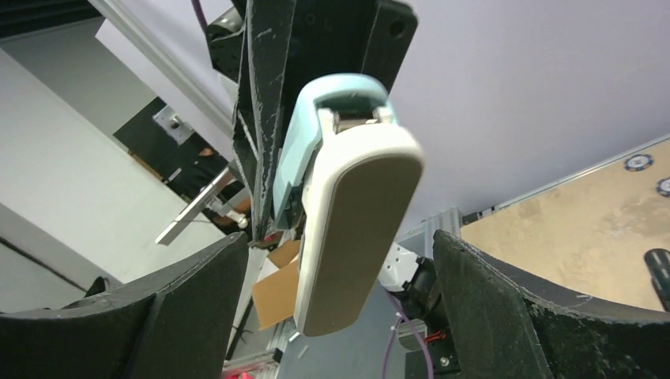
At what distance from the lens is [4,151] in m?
2.175

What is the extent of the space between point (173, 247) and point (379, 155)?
2982 millimetres

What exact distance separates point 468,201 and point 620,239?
32.7 centimetres

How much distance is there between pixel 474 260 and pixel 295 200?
7.3cm

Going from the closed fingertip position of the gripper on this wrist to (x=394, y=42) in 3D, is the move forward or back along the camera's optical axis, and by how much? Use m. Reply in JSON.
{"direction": "forward", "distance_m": 0.021}

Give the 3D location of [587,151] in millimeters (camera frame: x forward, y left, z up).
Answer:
(681, -494, 86)

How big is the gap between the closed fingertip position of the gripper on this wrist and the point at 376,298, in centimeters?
68.5

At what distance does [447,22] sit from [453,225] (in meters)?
0.430

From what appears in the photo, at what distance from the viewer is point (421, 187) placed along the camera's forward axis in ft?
2.692

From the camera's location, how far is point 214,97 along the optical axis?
0.763 metres

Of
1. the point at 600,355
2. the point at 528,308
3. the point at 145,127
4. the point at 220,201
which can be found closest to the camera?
the point at 600,355

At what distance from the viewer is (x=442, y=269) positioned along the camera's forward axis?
0.436 ft

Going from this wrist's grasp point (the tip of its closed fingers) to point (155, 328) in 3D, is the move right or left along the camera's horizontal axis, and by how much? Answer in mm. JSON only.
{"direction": "left", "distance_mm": 38}

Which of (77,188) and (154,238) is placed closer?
(77,188)

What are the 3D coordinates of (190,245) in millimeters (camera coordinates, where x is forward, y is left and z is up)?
(2834, 1247, -429)

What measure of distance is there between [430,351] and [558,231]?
0.310m

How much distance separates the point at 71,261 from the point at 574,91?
2.818 m

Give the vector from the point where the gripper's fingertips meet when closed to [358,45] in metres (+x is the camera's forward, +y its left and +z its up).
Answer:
(0.020, -0.010, 0.099)

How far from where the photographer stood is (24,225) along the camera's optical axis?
2135 mm

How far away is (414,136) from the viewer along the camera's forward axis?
29.14 inches

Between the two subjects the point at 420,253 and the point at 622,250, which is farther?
the point at 420,253

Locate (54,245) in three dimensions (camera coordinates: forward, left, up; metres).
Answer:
(2.195, 1.855, -0.330)

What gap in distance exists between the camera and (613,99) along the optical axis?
24.22 inches

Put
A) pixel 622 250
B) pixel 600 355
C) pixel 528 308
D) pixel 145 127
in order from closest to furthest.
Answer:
pixel 600 355 < pixel 528 308 < pixel 622 250 < pixel 145 127

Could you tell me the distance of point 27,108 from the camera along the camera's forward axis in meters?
2.359

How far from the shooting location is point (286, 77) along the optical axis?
16.5 cm

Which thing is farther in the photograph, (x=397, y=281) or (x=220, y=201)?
(x=220, y=201)
